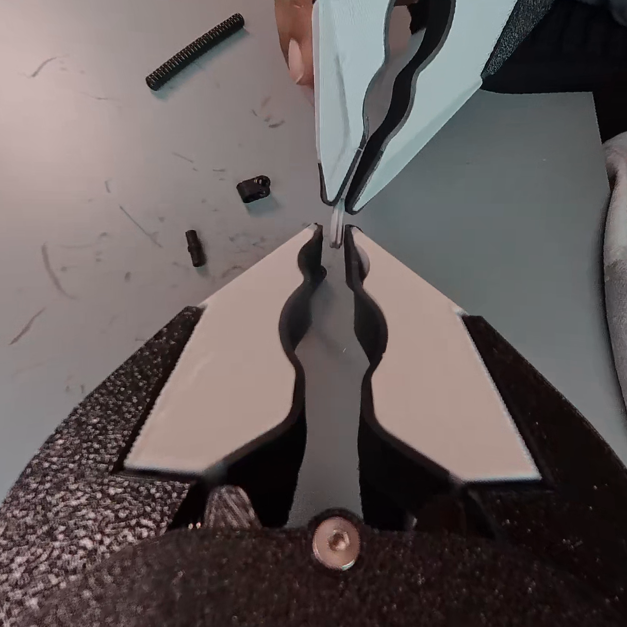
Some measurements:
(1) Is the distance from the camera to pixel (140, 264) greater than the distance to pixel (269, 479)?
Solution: Yes.
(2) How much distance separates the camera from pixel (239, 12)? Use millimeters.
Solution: 232 mm.
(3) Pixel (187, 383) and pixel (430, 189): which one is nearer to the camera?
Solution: Pixel (187, 383).
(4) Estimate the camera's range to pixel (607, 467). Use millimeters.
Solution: 65 mm.
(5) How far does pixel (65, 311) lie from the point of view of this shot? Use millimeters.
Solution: 167 mm.
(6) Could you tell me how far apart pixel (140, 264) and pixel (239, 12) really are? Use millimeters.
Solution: 169 mm.
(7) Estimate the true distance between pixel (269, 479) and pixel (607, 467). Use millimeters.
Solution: 54 mm.
